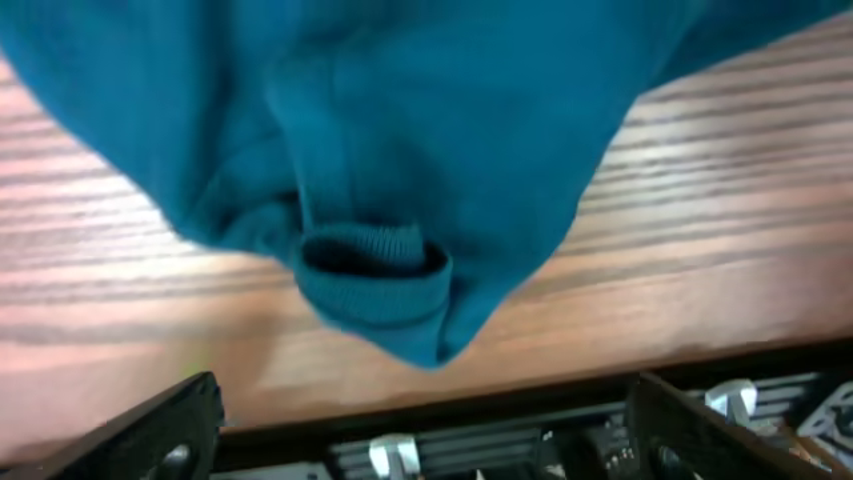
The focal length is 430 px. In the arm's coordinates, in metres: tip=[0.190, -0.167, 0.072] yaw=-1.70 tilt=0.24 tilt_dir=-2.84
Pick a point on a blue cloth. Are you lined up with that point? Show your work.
Blue cloth: pixel (363, 139)
Where the gripper would land: (409, 244)
Error right in the image ≈ -0.013 m
Error up in the image ≈ 0.025 m
Image right, in the arm's axes = (cos(yaw), sin(yaw)) = (cos(-1.70), sin(-1.70)) = (-0.129, -0.992)
Image up, in the arm's axes = (-sin(yaw), cos(yaw)) = (0.992, -0.129)
Move = error right × image right + error up × image up = -0.013 × (-0.129, -0.992) + 0.025 × (0.992, -0.129) = (0.026, 0.010) m
New position = tip + move = (0.190, -0.167) + (0.026, 0.010) = (0.216, -0.157) m
Distance to move = √(0.026² + 0.010²) = 0.028 m
Lined up (within 0.02 m)? 0.028 ≥ 0.02, so no
